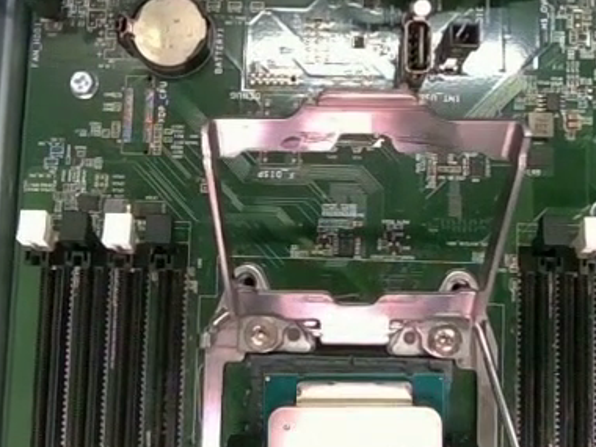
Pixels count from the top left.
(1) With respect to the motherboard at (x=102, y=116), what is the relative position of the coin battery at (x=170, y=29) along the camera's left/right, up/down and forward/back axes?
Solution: Right by 0.019 m, up by 0.023 m and back by 0.004 m
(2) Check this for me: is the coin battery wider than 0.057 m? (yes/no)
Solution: No
